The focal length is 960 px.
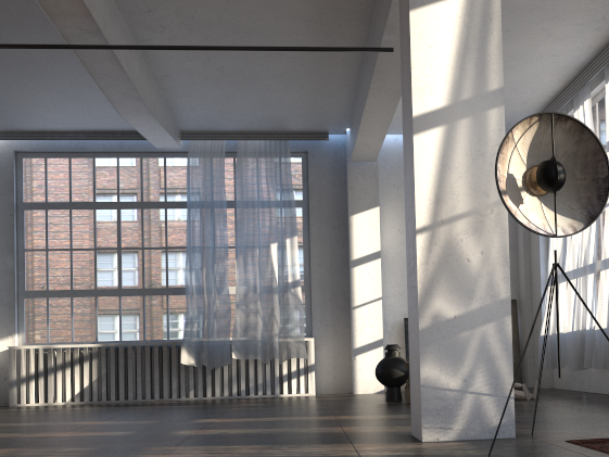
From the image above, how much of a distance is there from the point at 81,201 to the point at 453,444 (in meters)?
10.4

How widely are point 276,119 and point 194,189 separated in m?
1.70

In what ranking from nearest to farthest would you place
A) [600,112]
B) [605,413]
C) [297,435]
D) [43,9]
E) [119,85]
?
[297,435], [605,413], [43,9], [119,85], [600,112]

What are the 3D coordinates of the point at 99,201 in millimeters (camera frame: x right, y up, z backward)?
(-3012, 379, -14945)

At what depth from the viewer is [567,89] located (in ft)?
40.4

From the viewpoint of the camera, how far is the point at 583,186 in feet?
18.3

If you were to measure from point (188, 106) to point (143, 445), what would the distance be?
25.2ft

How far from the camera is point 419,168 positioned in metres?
6.00

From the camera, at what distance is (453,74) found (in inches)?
239

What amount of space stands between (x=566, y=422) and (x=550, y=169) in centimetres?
233

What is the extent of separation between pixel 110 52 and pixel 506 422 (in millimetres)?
5649

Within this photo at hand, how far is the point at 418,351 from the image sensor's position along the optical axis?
5.90m

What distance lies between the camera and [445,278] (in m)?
5.91

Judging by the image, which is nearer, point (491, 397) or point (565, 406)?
point (491, 397)

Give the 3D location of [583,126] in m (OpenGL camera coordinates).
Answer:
(1.62, 0.60, -5.52)

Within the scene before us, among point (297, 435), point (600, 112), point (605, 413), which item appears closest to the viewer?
point (297, 435)

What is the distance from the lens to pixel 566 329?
11.9m

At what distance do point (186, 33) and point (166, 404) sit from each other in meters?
5.07

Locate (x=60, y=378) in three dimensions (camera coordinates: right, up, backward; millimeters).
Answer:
(-3475, -2166, -14268)

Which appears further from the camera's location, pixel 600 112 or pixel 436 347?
pixel 600 112

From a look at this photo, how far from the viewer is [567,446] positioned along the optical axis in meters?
5.08

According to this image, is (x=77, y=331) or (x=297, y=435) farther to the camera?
(x=77, y=331)

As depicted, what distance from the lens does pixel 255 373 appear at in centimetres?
1433
